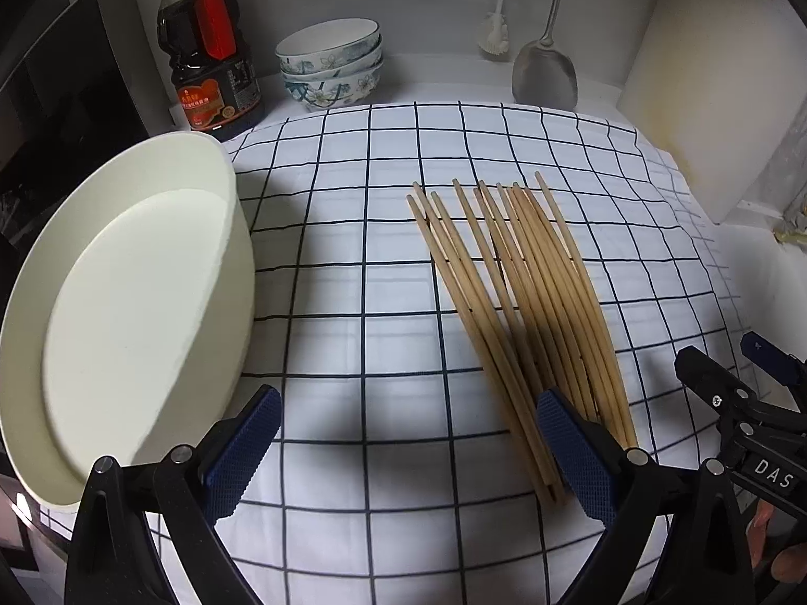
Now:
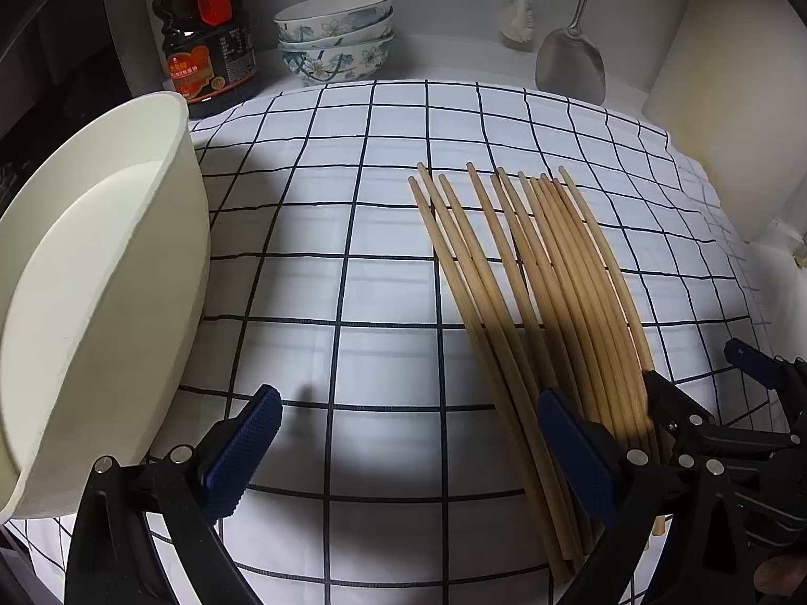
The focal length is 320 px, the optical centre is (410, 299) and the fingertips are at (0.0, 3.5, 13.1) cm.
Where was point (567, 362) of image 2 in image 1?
[538, 338]
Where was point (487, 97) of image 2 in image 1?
[468, 115]
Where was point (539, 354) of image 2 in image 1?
[515, 330]
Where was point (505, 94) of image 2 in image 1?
[484, 110]
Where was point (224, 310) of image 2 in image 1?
[271, 312]
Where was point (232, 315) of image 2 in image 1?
[278, 315]
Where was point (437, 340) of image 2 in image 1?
[437, 323]
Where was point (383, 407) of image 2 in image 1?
[400, 373]
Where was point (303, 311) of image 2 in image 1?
[334, 307]
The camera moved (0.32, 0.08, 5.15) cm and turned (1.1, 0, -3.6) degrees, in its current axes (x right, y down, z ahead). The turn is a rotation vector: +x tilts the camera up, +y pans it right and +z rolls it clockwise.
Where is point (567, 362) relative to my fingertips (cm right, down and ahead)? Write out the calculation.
Same point in image 1: (538, 338)
Lens distortion: too large to triangulate
Estimated depth ≈ 13.8 cm
Right of the camera ≈ 7.5 cm
Down from the camera ≈ 3.0 cm
From the fingertips = (right, down, depth) − fingertips = (7.5, 3.0, 13.8) − (0.0, 3.5, 13.1) = (7.5, -0.5, 0.7) cm
Between the fingers? no
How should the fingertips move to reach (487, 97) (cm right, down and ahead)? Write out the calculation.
Same point in image 1: (468, 115)
Lens distortion: too large to triangulate
Estimated depth ≈ 23.9 cm
Right of the camera ≈ 6.9 cm
Down from the camera ≈ -18.0 cm
From the fingertips = (right, down, depth) − fingertips = (6.9, -18.0, 23.9) − (0.0, 3.5, 13.1) = (6.9, -21.5, 10.8) cm
Between the fingers? no
